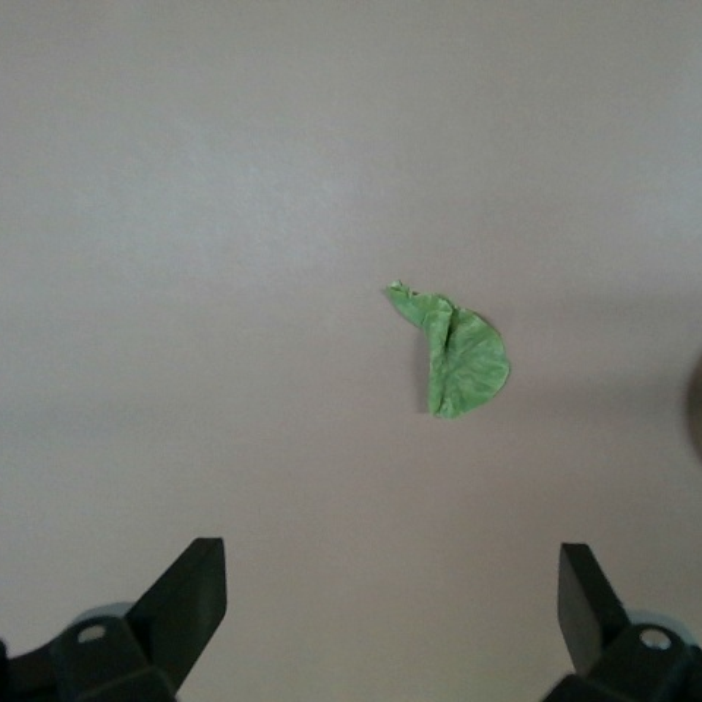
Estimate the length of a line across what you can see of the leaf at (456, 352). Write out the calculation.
Actual span: about 11.7 cm
Opposite edges: (436, 294), (476, 406)
Span in pixels = sqrt((476 - 436)^2 + (406 - 294)^2) = 119 px
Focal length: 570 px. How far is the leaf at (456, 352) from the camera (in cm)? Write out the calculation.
Distance = focal length * actual span / span in pixels = 570 * 11.7 / 119 = 56.0 cm
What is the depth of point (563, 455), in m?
0.57
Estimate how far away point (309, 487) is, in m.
0.59
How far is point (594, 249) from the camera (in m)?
0.54
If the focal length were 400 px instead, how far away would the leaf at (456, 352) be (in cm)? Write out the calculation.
Distance = focal length * actual span / span in pixels = 400 * 11.7 / 119 = 39.3 cm
